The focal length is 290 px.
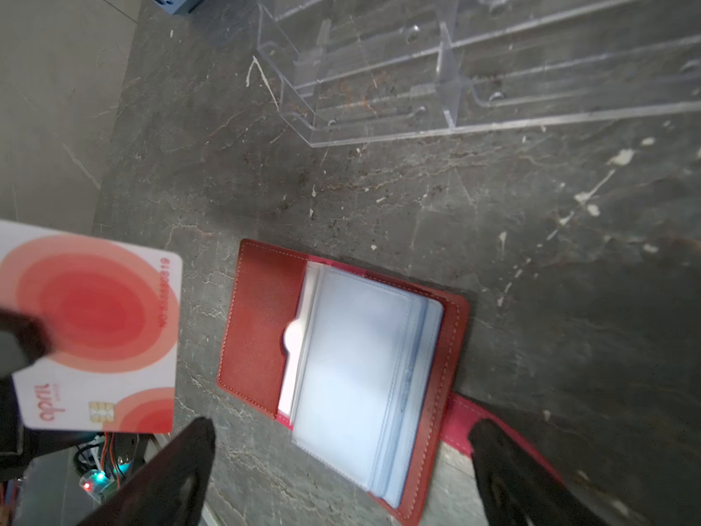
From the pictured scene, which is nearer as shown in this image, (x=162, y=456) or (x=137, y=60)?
(x=162, y=456)

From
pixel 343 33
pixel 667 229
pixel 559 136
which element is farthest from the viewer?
pixel 343 33

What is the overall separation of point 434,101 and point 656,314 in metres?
0.13

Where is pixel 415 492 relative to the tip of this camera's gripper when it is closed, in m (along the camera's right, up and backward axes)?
(0.033, -0.050, -0.044)

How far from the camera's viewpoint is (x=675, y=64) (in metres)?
0.11

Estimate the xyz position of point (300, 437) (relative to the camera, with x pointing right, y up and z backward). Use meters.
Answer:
(-0.029, -0.095, -0.171)

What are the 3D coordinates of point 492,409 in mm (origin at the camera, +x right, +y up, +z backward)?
(62, -60, -129)

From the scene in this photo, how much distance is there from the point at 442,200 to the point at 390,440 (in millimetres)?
114

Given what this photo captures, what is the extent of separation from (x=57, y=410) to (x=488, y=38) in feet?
0.80

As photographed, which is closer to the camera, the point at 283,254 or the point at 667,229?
the point at 667,229

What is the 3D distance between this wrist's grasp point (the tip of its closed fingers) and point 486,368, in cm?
7.4

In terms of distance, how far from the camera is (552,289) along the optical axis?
122 millimetres

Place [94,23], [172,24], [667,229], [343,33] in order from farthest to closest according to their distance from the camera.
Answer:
[94,23] → [172,24] → [343,33] → [667,229]

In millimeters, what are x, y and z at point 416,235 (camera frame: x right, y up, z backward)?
(34, 13, -157)

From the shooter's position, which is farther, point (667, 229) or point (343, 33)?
point (343, 33)

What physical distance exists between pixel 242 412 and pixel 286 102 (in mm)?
223

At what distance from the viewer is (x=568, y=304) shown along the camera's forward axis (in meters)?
0.12

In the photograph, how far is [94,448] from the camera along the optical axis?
0.32 m

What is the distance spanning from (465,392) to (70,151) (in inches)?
26.65

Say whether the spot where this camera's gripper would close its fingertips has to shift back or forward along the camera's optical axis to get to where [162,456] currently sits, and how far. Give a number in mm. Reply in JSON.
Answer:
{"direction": "back", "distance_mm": 20}

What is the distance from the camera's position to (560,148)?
0.409 ft

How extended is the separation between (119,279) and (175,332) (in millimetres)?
26

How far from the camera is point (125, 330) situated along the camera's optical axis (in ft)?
0.35

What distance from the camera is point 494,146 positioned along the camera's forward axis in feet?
0.46

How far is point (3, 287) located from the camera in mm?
93

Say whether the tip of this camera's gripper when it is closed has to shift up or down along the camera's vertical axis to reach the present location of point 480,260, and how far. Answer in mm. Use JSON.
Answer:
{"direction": "up", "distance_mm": 52}

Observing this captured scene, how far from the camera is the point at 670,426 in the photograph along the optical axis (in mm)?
100
